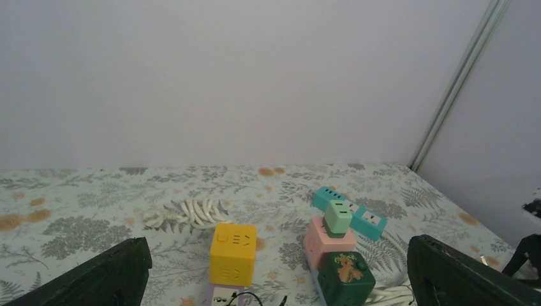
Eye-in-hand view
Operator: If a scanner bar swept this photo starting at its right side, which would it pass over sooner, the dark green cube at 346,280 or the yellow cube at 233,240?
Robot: the dark green cube
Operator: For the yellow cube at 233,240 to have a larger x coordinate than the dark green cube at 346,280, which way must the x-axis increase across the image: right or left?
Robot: left
